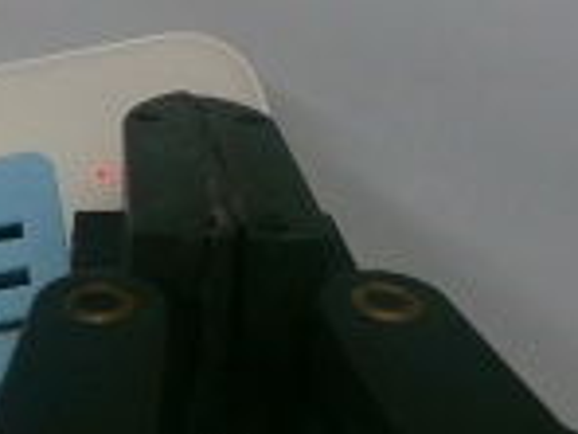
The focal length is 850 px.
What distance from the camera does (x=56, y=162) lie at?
0.372 feet

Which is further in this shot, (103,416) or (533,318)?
(533,318)

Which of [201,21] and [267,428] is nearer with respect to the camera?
[267,428]

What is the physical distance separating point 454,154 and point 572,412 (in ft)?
0.145

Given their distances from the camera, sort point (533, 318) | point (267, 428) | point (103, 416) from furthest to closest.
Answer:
point (533, 318), point (267, 428), point (103, 416)

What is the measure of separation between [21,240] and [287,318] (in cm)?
4.6

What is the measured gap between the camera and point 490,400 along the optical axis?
2.62 inches

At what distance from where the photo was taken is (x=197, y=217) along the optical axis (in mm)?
80

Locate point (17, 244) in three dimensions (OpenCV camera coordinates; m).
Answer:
(-0.036, 0.004, 0.109)

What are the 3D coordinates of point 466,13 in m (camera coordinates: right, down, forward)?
(0.032, -0.038, 0.164)

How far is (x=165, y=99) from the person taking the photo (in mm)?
114

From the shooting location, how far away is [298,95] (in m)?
0.154

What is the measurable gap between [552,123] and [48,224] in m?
0.093

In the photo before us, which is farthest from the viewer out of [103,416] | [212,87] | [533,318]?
[533,318]

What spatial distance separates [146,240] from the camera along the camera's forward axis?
7.8 cm

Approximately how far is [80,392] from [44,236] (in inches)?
2.02

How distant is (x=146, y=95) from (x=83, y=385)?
63mm

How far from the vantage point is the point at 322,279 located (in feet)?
0.260

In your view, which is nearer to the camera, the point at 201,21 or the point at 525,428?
the point at 525,428

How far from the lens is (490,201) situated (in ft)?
0.504

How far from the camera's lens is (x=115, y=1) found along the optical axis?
0.154 metres

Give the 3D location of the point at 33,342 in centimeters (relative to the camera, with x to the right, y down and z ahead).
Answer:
(-2.0, 1.0, 6.7)

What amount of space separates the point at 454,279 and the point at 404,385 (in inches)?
3.31
